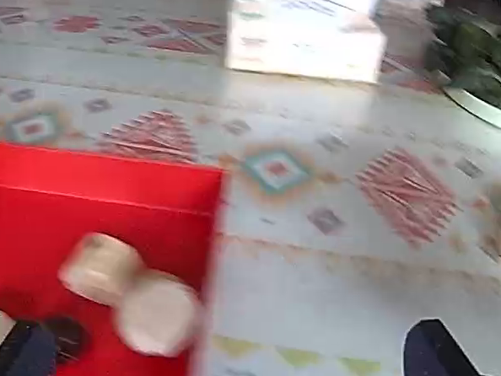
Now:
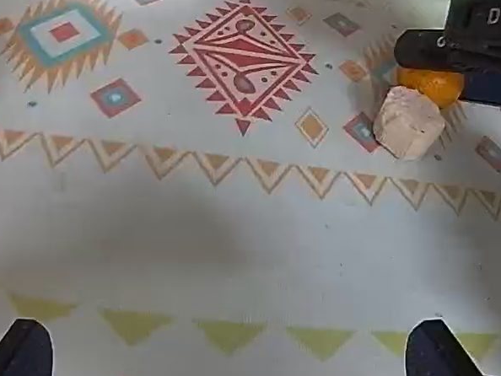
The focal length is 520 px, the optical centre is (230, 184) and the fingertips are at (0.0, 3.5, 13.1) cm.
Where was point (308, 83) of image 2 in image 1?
[452, 214]
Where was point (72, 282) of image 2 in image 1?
[317, 340]
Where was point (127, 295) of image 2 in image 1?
[355, 349]
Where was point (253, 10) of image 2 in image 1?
[408, 158]
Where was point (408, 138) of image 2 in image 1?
out of view
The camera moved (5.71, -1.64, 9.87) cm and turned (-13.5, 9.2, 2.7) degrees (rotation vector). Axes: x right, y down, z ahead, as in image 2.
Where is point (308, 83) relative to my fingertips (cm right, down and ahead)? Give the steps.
Match in image 1: (452, 214)
Lens distortion: too large to triangulate
Depth ~ 24.9 cm
Right of the camera = (x - centre x) * depth / focal length = (308 - 230) * 24.9 / 520 = 3.7 cm
Down from the camera = (y - centre y) * depth / focal length = (83 - 184) * 24.9 / 520 = -4.8 cm
From the fingertips = (right, down, depth) - fingertips = (3.7, -4.8, 24.9) - (0.0, 3.5, 13.1) = (3.7, -8.3, 11.8) cm
Between the fingers? no
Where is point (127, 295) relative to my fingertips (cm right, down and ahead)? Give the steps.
Match in image 1: (355, 349)
Lens distortion: too large to triangulate
Depth ~ 16.6 cm
Right of the camera ~ -3.4 cm
Down from the camera ~ 3.7 cm
From the fingertips = (right, down, depth) - fingertips = (-3.4, 3.7, 16.6) - (0.0, 3.5, 13.1) = (-3.4, 0.2, 3.5) cm
Between the fingers? no
